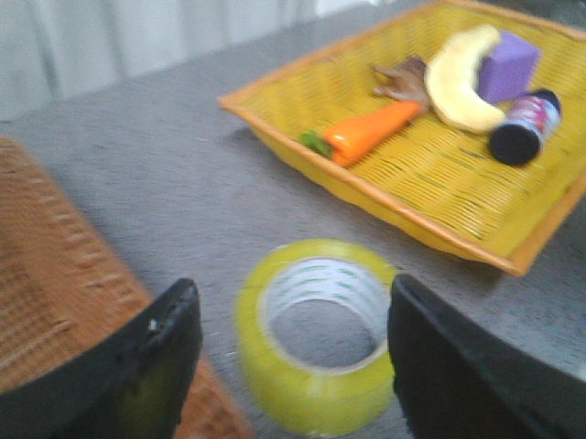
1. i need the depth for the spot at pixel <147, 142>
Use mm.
466 mm
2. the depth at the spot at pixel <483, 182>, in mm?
433 mm
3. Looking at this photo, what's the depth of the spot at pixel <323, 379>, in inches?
9.5 in
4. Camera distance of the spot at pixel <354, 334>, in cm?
32.0 cm
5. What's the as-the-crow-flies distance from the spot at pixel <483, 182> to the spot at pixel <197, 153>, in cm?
28.2 cm
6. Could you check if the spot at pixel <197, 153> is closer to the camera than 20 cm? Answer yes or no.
no
